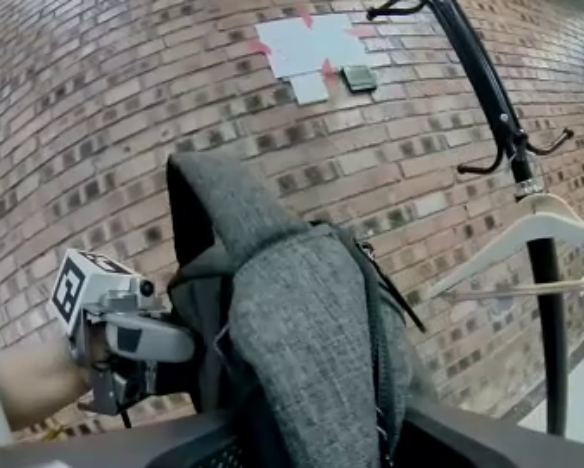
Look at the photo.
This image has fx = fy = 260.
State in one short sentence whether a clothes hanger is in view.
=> Yes, a clothes hanger is in view on the right.
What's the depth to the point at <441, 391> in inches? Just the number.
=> 26.8
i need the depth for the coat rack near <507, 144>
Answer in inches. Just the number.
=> 13.3
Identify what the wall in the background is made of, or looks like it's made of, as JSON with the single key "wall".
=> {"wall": "brick"}
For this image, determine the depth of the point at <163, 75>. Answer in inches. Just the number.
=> 27.4
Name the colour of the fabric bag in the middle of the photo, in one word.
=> Grey
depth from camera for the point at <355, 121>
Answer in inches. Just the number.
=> 28.4
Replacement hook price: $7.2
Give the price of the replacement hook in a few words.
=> $7.2
